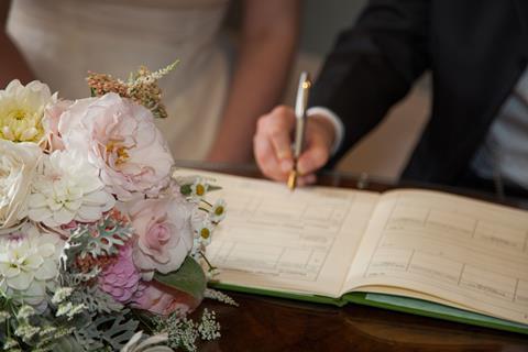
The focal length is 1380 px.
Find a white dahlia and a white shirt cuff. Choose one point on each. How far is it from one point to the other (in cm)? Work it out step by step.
White dahlia: at (67, 191), depth ≈ 111.0 cm
White shirt cuff: at (334, 123), depth ≈ 178.1 cm
Difference in the image plane ≈ 26.2 cm
Depth difference = 178.1 - 111.0 = 67.1 cm
Straight-line distance = sqrt(difference in the image plane^2 + depth difference^2) = sqrt(26.2^2 + 67.1^2) = 72.0 cm
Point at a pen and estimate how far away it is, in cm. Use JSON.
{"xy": [299, 124], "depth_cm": 155.6}
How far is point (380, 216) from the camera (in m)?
1.428
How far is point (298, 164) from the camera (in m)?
1.540
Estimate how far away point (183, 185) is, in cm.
120.5
